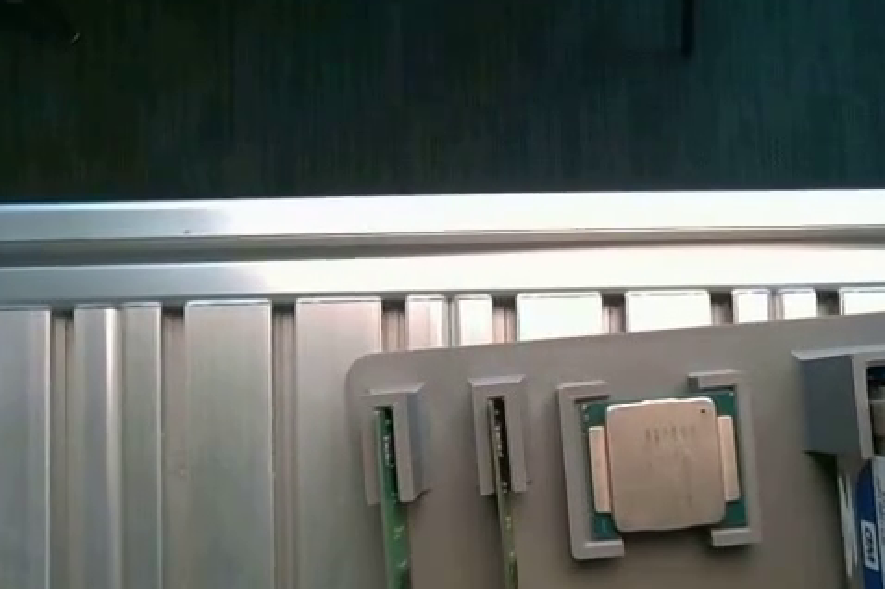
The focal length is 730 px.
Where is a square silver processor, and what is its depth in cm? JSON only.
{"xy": [663, 441], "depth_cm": 24.4}
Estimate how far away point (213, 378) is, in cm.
26.1
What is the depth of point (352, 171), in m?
1.120
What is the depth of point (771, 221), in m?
0.271
